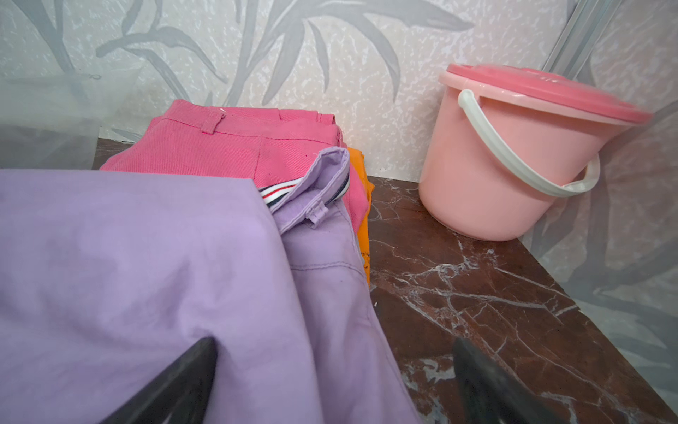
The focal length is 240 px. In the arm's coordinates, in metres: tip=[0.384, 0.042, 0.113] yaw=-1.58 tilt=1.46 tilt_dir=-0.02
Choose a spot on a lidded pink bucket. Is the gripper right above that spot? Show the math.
Lidded pink bucket: at (514, 165)
Spot straight below the gripper: below the picture
Error right in the picture: about 0.191 m
Error up in the picture: about 0.188 m
Picture right, in the arm's axes = (cos(yaw), sin(yaw)) = (cos(-1.58), sin(-1.58)) = (-0.009, -1.000)
Picture up, in the arm's axes = (-sin(yaw), cos(yaw)) = (1.000, -0.009)
Move = error right * picture right + error up * picture up = 0.191 * (-0.009, -1.000) + 0.188 * (1.000, -0.009) = (0.186, -0.193) m
New position = tip + move = (0.384, 0.042) + (0.186, -0.193) = (0.570, -0.151) m
Length of the move = sqrt(0.186^2 + (-0.193)^2) = 0.268 m
Lined up (within 0.02 m)? 0.268 >= 0.02, so no
